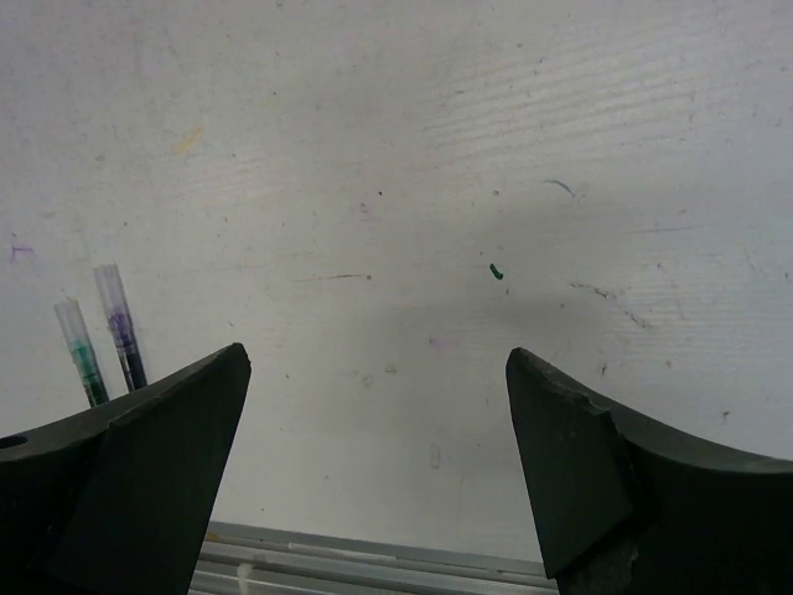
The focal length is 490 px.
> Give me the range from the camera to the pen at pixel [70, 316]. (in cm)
31.5
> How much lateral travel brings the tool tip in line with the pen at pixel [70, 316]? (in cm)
20.9 left
